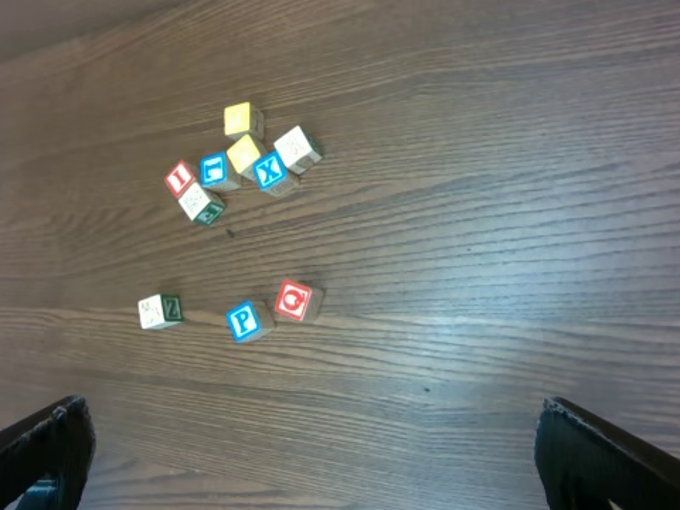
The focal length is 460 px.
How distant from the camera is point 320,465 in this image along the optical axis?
0.412 m

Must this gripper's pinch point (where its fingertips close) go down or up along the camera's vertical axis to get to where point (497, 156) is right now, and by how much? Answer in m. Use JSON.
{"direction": "up", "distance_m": 0.117}

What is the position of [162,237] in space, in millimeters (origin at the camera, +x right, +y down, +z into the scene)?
(-202, -20, 509)

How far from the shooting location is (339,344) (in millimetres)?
420

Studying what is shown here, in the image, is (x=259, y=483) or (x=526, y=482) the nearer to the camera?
(x=526, y=482)

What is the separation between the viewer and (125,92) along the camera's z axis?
0.561 meters

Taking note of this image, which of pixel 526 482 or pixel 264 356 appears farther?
pixel 264 356

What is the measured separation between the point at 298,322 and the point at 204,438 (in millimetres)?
158

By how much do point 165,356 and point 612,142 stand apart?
0.462 metres

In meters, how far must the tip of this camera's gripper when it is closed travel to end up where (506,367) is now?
0.311

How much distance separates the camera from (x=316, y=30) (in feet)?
1.544

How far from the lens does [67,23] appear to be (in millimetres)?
593

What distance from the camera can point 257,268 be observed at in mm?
460

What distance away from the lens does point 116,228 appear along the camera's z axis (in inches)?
21.07

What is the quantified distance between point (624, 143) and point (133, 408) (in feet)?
1.735

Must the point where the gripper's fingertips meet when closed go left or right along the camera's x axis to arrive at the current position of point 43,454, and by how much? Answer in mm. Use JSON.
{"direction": "left", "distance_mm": 45}

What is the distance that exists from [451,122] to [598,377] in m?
0.234

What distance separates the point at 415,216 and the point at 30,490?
14.25 inches

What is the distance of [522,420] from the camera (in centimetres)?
36.1

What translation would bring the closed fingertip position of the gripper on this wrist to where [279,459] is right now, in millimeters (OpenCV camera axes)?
(-51, 157, 332)

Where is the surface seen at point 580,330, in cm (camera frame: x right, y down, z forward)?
(18.0, 5.7, 35.5)

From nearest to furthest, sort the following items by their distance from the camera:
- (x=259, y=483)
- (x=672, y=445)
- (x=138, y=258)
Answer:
(x=672, y=445), (x=259, y=483), (x=138, y=258)

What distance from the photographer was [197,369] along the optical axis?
1.544 feet

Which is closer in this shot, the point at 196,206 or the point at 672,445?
the point at 672,445

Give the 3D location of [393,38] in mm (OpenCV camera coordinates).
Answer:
(50, -206, 439)

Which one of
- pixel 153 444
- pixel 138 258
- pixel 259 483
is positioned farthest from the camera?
pixel 138 258

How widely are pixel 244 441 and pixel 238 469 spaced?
28mm
